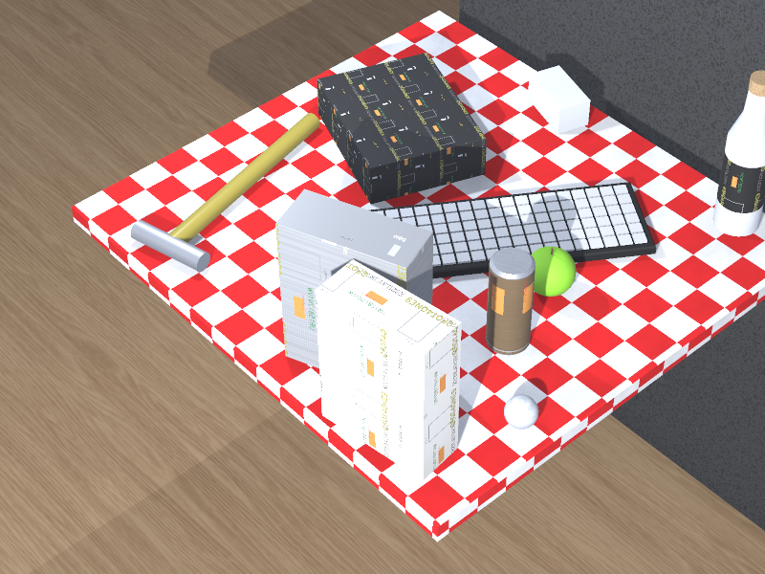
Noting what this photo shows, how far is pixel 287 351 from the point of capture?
1.955 meters

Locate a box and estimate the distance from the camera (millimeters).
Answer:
(388, 367), 1741 millimeters

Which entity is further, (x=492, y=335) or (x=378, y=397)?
(x=492, y=335)

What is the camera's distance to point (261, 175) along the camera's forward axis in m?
2.183

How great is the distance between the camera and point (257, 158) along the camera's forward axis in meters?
2.191

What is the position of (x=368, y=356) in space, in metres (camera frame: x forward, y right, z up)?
(1.755, -0.015, -0.074)

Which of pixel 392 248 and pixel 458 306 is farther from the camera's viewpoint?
pixel 458 306

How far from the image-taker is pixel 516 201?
213.4cm

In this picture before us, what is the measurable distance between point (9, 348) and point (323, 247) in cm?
123.5

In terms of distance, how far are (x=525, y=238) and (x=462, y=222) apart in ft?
0.281

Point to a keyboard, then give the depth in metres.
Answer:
(532, 226), 2.099 metres

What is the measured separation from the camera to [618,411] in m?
2.727

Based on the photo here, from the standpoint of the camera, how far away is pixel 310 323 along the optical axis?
1.900 meters

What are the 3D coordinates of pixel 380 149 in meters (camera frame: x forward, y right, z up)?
(2.142, -0.003, 0.180)

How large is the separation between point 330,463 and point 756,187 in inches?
36.86

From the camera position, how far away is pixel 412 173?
2.148 meters

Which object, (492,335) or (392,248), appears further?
(492,335)

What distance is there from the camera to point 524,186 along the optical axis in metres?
2.182

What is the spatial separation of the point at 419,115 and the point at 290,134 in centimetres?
17.9
